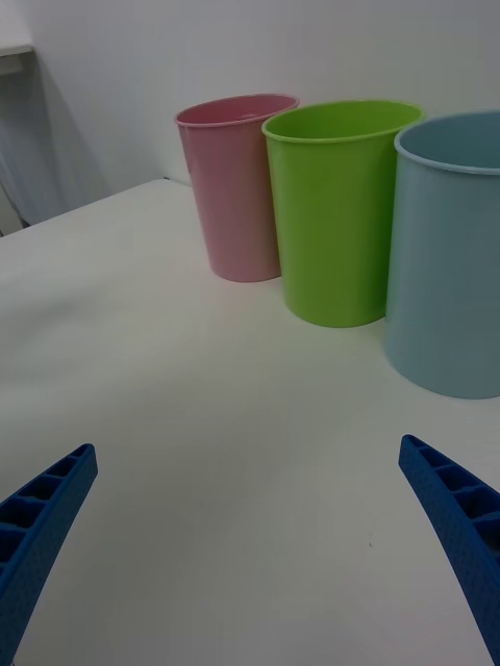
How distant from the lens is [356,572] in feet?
0.95

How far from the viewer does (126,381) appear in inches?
18.66

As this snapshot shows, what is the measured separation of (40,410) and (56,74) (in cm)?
126.9

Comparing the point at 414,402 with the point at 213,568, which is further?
the point at 414,402

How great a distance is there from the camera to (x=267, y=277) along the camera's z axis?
60.4 centimetres

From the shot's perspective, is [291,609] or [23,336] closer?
[291,609]

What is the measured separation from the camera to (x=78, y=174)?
156.7cm

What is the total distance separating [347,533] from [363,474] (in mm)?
55

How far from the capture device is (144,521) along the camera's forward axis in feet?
1.11

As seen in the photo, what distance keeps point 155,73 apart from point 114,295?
22.15 inches

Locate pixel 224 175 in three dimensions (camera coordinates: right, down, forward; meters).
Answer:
(-0.026, -0.200, 0.507)

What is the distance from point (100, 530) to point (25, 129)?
2.03 meters

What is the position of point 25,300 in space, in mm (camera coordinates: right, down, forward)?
(-352, -57, 650)

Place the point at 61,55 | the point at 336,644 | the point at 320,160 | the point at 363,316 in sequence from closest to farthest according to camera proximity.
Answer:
the point at 336,644 → the point at 320,160 → the point at 363,316 → the point at 61,55

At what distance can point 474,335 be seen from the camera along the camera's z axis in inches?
13.54

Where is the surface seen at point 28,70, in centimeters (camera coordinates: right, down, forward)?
(-76.8, -94.3, 143.0)

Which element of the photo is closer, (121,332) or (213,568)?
(213,568)

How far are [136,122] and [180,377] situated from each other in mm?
848

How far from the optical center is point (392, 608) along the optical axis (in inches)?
10.59

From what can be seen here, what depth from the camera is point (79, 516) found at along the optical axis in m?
0.35

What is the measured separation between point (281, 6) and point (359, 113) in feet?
0.82

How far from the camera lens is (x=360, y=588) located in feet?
0.92

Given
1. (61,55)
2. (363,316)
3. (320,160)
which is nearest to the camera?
(320,160)
